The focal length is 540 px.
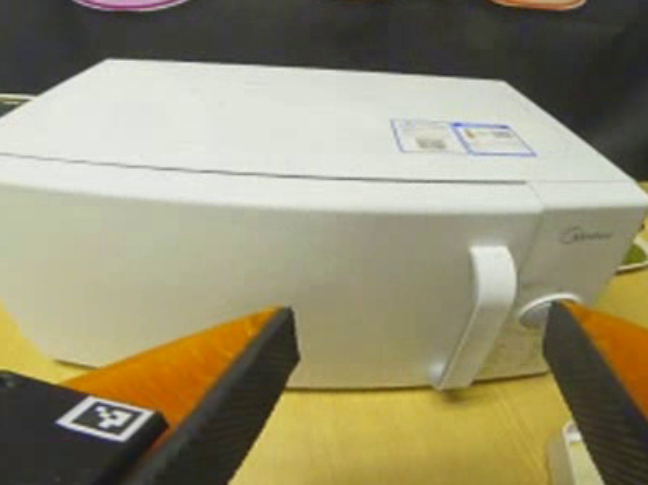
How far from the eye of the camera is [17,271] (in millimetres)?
279

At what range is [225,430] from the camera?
0.101 m

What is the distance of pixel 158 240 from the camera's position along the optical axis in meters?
0.254

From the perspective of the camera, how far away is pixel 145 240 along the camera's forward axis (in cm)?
25.4

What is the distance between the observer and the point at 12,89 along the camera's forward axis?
636 mm

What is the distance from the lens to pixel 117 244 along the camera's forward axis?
0.845ft

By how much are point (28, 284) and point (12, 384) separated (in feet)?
0.765

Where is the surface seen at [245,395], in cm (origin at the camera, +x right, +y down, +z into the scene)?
(-1.8, 4.0, 11.4)

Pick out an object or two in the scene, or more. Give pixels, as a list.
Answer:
- white vertical door handle [489, 315]
- closed white box-shaped microwave oven [284, 228]

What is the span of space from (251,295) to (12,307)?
0.173m

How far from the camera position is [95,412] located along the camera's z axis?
0.083m

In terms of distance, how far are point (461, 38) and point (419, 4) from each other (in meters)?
0.071

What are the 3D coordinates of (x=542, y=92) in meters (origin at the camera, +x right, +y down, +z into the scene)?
(0.272, -0.206, 0.586)

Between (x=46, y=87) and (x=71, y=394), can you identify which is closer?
(x=71, y=394)

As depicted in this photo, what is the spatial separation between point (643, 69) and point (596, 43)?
7.9 cm

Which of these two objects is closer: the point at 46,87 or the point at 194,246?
the point at 194,246

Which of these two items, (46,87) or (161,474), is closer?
(161,474)

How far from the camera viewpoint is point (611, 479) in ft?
0.273
